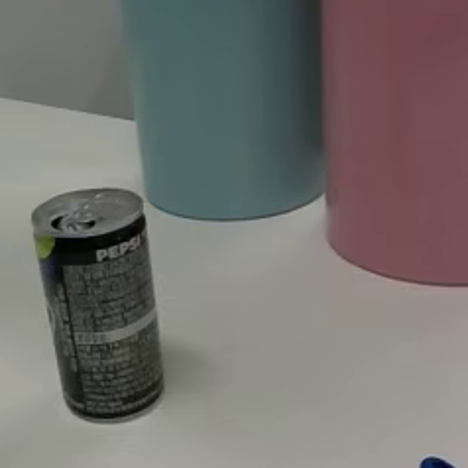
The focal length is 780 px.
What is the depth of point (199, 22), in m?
0.51
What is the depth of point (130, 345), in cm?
36.4
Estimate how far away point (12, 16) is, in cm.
180.5
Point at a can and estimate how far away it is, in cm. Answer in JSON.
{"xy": [105, 305], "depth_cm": 35.0}
